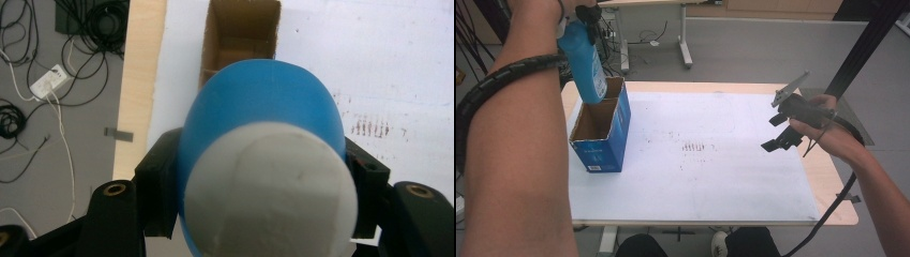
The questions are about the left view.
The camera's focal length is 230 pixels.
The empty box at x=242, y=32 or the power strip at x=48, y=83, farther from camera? the power strip
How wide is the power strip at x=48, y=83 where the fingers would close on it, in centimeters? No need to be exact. 10 centimeters
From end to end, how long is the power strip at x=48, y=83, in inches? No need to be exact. 8 inches
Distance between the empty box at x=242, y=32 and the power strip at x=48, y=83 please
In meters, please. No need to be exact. 1.26 meters
